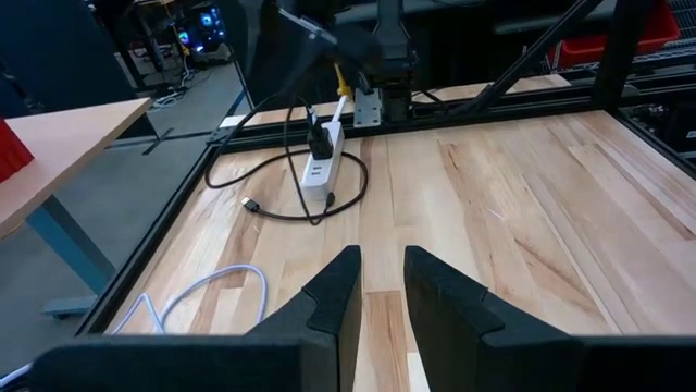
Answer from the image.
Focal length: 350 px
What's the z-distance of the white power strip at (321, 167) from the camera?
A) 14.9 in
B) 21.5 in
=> B
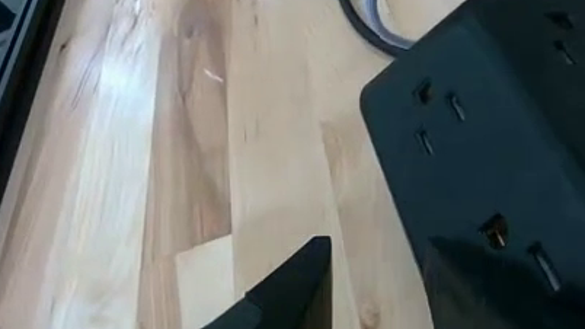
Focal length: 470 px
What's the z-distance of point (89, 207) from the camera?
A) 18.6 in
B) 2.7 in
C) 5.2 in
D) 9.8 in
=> D
